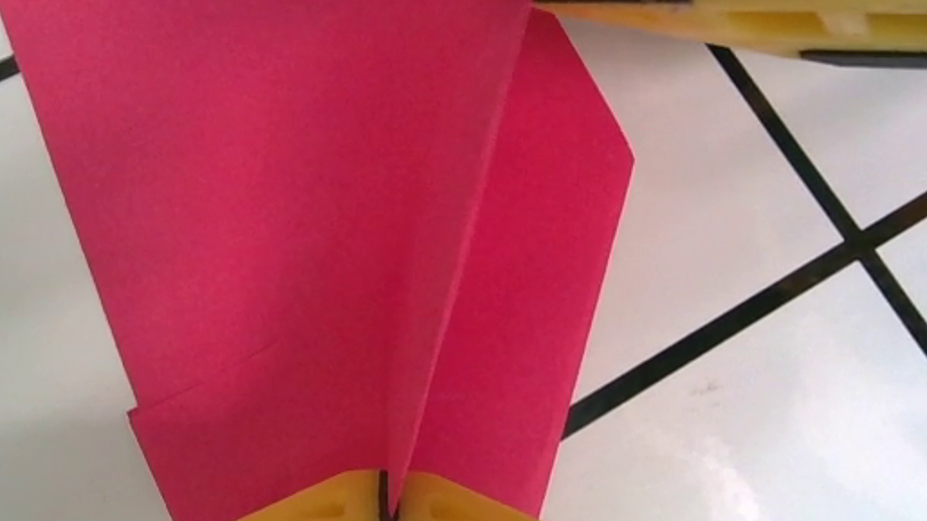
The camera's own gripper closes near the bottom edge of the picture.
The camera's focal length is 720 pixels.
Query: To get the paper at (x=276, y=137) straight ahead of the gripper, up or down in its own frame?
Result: up
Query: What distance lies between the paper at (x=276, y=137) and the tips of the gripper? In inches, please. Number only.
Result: 2.5
